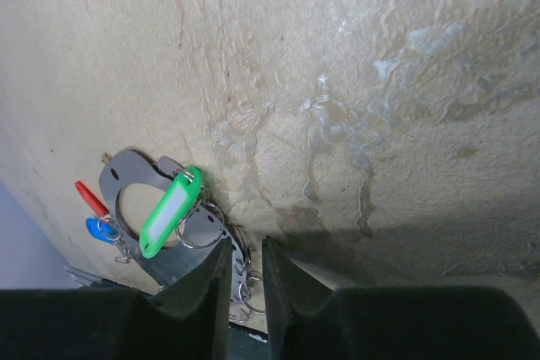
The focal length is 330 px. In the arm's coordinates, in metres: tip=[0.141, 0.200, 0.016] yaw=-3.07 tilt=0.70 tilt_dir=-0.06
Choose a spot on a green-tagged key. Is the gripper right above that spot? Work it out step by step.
Green-tagged key: at (176, 202)
Where the gripper would land: (256, 234)
Offset right in the picture ≈ -0.033 m
Offset up in the picture ≈ 0.012 m
Picture right, in the arm's axes = (cos(yaw), sin(yaw)) = (cos(-3.07), sin(-3.07)) = (-0.997, -0.072)
Picture up, in the arm's axes = (-sin(yaw), cos(yaw)) = (0.072, -0.997)
Move = offset right × picture right + offset up × picture up = -0.033 × (-0.997, -0.072) + 0.012 × (0.072, -0.997) = (0.034, -0.010) m
Target = tip + move = (0.141, 0.200) + (0.034, -0.010) = (0.175, 0.190) m
Length of the move = √(0.034² + (-0.010)²) = 0.035 m
Lined up (within 0.02 m)? 0.035 ≥ 0.02, so no
